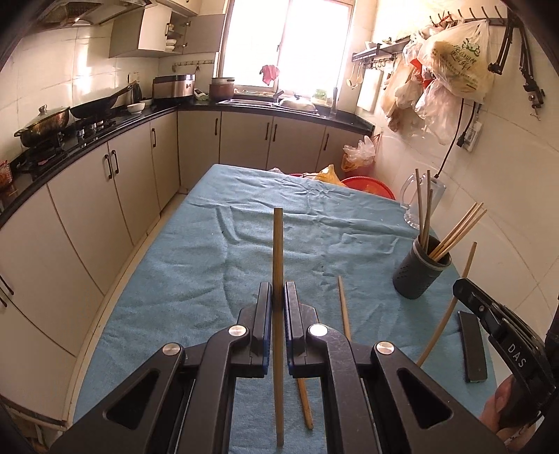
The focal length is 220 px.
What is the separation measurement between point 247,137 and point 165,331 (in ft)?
4.71

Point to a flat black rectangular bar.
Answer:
[472, 346]

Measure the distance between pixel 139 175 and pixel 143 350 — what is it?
1.18 meters

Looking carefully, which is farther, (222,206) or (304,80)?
(304,80)

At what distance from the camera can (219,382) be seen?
0.05 meters

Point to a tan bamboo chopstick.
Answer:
[278, 244]

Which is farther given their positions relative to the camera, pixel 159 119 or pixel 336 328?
pixel 159 119

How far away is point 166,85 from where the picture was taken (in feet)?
3.66

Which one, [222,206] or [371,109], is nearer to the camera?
[222,206]

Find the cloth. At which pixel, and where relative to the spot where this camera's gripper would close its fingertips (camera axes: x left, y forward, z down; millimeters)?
(375, 311), offset (-160, 177, 94)

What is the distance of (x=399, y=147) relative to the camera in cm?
96.0

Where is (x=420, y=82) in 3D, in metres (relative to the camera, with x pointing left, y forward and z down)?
(-0.635, 0.614, -0.668)

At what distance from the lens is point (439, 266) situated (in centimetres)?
27.5

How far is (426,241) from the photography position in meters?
0.29

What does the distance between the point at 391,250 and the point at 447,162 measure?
0.52 metres

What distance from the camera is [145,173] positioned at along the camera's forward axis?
1.12 meters

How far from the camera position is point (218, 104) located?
4.233 ft

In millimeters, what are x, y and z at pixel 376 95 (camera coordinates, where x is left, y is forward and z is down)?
(-716, 1201, -990)

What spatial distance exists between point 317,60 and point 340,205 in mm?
1762

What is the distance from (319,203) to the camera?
533 millimetres
